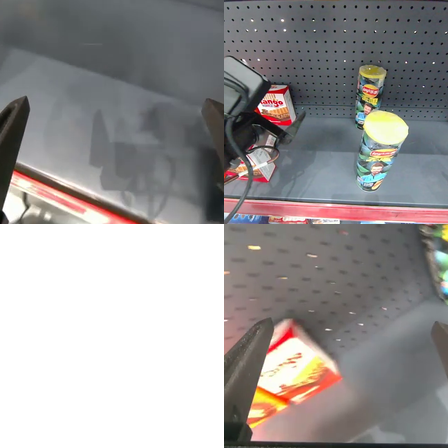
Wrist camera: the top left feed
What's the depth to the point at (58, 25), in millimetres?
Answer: 354 mm
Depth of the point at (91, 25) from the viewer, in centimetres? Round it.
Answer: 35 cm
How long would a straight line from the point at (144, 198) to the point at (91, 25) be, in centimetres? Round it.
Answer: 26 cm
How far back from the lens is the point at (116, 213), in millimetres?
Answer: 260 mm
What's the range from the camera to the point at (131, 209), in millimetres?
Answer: 262 mm
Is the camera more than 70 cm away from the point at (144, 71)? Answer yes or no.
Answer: no
